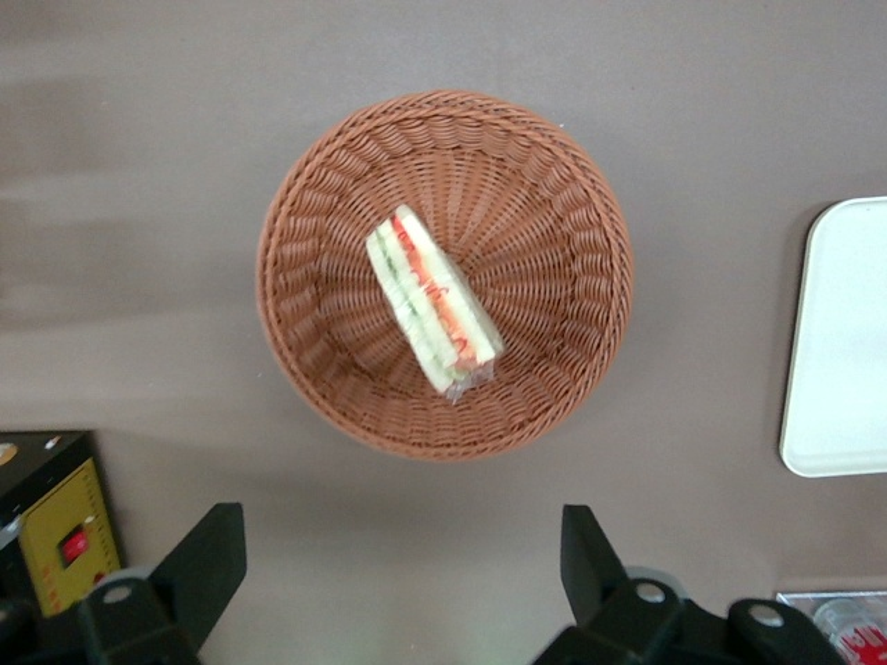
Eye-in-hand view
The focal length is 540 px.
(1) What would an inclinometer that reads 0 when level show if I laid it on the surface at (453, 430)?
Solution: 57 deg.
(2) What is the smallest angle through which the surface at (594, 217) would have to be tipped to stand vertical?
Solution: 23 deg.
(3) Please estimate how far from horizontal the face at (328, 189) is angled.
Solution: 63 deg.
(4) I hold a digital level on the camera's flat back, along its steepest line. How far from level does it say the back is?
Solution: 17 deg.
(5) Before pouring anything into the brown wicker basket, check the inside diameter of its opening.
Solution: 11 in.
